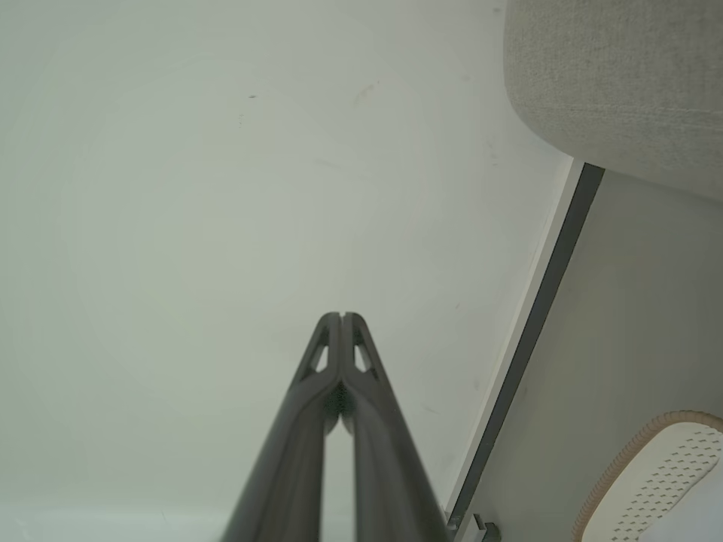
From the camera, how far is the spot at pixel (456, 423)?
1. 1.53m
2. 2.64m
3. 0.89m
3. 0.89m
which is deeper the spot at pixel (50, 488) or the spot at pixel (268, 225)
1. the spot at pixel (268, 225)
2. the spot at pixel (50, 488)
2. the spot at pixel (50, 488)
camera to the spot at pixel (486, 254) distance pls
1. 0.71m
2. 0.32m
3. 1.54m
1. 0.71m
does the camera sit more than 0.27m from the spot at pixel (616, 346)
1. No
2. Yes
2. Yes
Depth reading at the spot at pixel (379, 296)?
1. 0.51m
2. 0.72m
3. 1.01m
2. 0.72m
